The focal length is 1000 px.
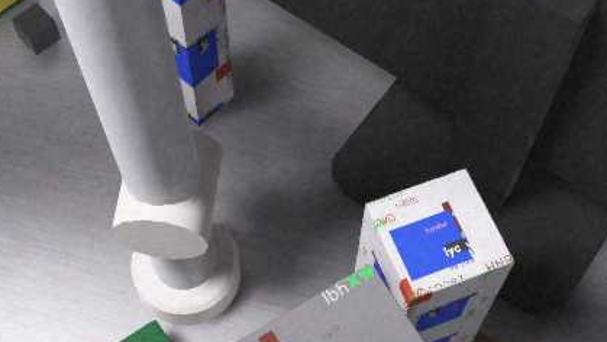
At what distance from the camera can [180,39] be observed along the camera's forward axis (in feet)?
2.452

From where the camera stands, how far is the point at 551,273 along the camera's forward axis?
795 mm

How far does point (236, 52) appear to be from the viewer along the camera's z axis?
2.937 ft

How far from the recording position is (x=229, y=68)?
0.832m

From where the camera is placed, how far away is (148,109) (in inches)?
20.45

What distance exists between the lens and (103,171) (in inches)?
33.07

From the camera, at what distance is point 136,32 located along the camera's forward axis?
46.1 cm

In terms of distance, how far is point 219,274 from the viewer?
0.763 meters

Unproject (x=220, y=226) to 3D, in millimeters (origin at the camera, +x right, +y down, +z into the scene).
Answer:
(-65, 44, 783)

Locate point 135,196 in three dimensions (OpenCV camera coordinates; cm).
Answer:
(-10.5, 1.6, 61.9)
